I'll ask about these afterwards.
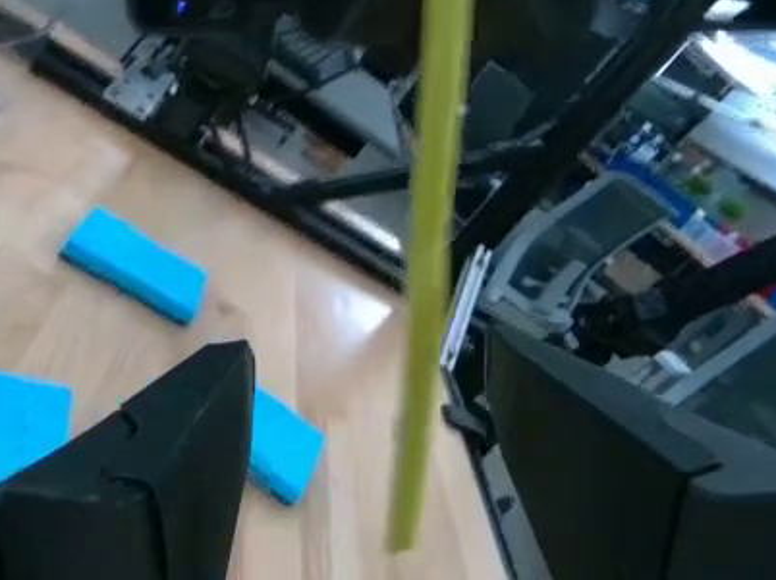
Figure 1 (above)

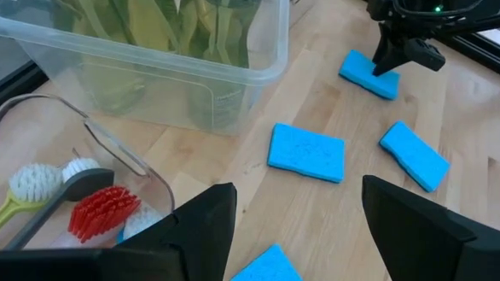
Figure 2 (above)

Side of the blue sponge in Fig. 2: right.
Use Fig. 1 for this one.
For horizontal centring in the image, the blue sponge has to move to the right.
